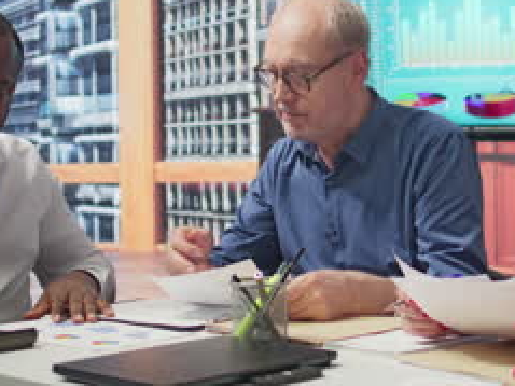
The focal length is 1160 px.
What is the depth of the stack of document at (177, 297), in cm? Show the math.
Edge pixels: (114, 312), (258, 272)
Physical span ~ 26.8 cm
Span in the image = sqrt((258 - 114)**2 + (312 - 272)**2) = 149 px
Distance from the camera = focal length * physical span / span in the image = 1160 * 26.8 / 149 = 208.6 cm
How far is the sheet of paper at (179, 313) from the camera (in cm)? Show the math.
Edge pixels: (113, 305), (229, 318)
Physical span ~ 21.3 cm
Span in the image = sqrt((229 - 113)**2 + (318 - 305)**2) = 117 px
Distance from the camera = focal length * physical span / span in the image = 1160 * 21.3 / 117 = 211.2 cm
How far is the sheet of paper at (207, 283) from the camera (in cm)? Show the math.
Edge pixels: (163, 291), (260, 273)
Physical span ~ 17.7 cm
Span in the image = sqrt((260 - 163)**2 + (291 - 273)**2) = 99 px
Distance from the camera = focal length * physical span / span in the image = 1160 * 17.7 / 99 = 207.4 cm
